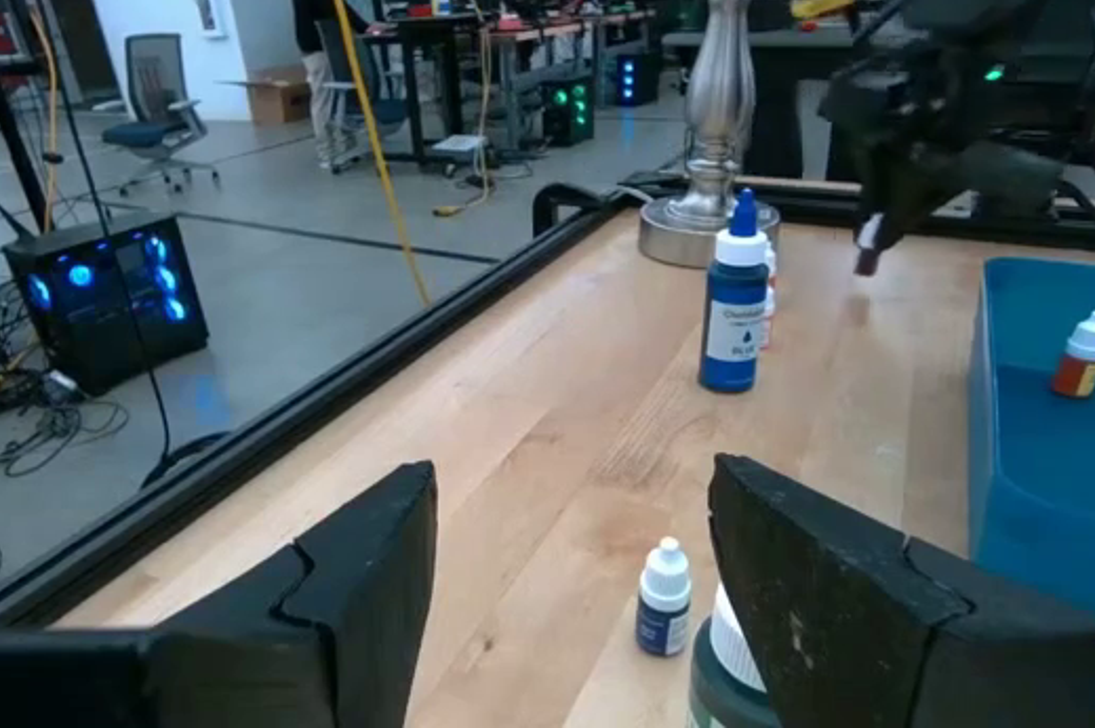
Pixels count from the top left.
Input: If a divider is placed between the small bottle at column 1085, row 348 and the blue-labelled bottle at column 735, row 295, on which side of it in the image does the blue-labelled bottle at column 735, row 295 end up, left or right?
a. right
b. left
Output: b
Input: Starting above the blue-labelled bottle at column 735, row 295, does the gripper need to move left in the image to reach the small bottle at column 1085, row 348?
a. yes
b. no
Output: b
